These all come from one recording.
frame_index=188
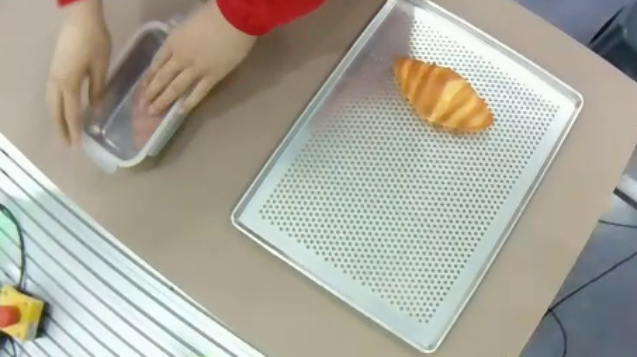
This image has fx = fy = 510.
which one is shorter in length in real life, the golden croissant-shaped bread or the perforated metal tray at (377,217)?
The golden croissant-shaped bread.
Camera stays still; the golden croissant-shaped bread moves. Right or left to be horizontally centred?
Left.
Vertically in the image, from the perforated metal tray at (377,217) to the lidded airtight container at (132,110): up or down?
Up.
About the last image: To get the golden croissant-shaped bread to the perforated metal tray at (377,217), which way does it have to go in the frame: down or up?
Down.
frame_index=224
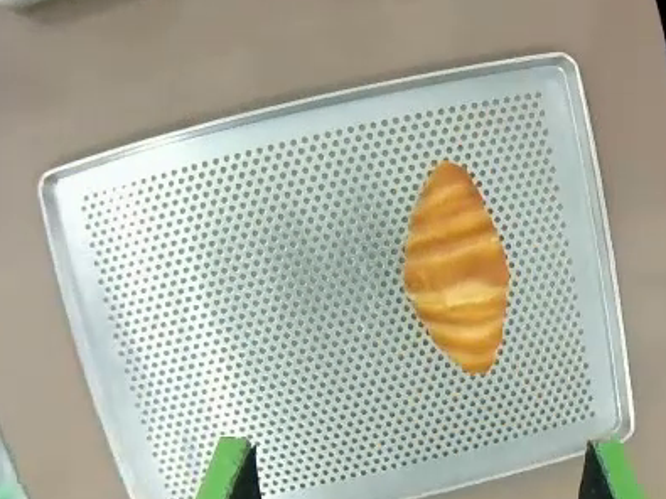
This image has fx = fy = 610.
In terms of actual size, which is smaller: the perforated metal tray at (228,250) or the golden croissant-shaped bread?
The golden croissant-shaped bread.
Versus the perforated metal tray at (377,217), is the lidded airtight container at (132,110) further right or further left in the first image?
Left.
